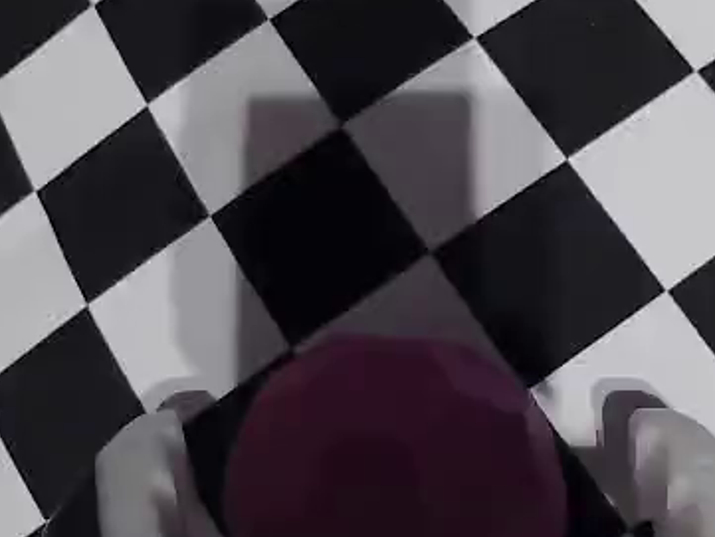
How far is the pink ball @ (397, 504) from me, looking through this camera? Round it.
Measured from the camera, the pink ball @ (397, 504) is 4 inches away.
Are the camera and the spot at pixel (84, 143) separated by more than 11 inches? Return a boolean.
false
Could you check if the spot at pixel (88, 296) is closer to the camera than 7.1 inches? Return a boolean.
true
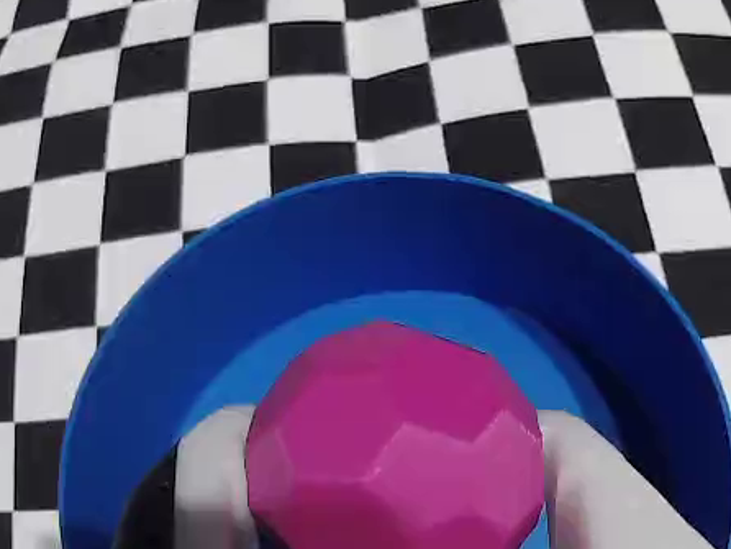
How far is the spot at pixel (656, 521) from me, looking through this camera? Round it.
Measured from the camera, the spot at pixel (656, 521) is 3 inches away.
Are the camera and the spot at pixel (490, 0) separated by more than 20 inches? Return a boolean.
false
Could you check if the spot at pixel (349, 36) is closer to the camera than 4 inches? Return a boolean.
false
